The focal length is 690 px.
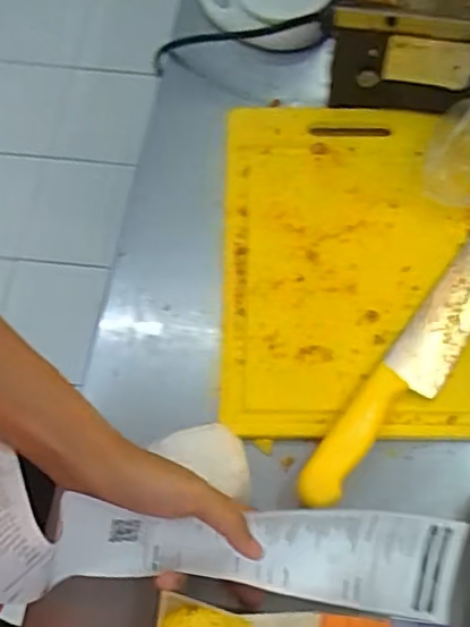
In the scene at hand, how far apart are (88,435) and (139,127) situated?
1.500 meters

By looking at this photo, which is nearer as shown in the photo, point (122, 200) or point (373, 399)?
point (373, 399)

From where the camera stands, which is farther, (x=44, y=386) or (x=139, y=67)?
(x=139, y=67)

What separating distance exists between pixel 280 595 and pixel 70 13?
5.829ft

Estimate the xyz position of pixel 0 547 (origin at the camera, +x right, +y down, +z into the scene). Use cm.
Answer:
(-13.5, 13.4, 39.0)

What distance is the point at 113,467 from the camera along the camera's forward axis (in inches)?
16.91

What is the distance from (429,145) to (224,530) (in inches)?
17.07

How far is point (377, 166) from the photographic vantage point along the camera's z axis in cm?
68.2

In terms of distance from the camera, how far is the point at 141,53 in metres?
1.771

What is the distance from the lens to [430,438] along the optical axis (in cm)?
56.4

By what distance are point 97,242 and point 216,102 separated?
0.957 metres

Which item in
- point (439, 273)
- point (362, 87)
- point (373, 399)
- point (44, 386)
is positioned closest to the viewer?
point (44, 386)

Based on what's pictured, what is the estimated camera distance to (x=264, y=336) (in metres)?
0.599

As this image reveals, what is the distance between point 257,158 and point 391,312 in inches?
8.07

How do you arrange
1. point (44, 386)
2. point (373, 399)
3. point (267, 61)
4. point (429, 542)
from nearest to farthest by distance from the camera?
point (44, 386)
point (429, 542)
point (373, 399)
point (267, 61)

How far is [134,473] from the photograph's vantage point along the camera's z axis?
0.429 m

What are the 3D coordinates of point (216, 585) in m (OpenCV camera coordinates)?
(-0.013, 0.189, 0.466)

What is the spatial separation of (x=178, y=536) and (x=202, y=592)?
0.135ft

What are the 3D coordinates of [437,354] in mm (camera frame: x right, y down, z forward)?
(173, 35, 584)

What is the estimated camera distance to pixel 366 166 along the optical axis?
2.236 ft

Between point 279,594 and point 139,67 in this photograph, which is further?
point 139,67

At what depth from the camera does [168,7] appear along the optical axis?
5.915ft

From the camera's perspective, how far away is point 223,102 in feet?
2.533
